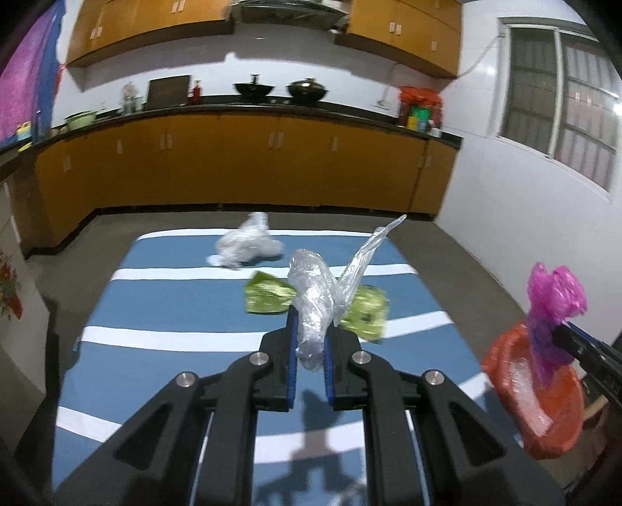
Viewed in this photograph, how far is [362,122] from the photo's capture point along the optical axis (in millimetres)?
1458

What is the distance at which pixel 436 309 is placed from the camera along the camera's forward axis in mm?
353

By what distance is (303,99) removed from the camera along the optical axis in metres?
1.50

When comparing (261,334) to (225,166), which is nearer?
(261,334)

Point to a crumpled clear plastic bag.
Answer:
(315, 295)

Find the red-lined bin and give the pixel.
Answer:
(544, 393)

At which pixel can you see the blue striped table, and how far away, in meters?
[163,307], 0.281 meters

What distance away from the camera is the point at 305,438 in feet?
0.58

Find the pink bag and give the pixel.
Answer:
[554, 299]

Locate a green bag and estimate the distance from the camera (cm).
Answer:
(268, 297), 31.8 cm

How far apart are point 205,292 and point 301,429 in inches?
8.92

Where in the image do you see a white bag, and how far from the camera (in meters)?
(244, 245), 0.375 meters

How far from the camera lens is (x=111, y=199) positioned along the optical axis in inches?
53.36

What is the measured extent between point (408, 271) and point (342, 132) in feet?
4.48

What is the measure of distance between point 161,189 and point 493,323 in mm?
2311

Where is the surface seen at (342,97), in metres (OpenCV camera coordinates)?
(0.287, -1.410, 1.788)

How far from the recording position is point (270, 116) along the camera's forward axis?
134.4 cm

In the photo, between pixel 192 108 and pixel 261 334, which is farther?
pixel 192 108

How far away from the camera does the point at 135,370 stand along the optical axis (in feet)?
0.63

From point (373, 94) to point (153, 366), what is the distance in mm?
2404

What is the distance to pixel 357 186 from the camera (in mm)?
1743

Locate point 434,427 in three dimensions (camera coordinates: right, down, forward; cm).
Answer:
(3.3, 4.5, 4.4)

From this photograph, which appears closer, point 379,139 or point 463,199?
point 379,139
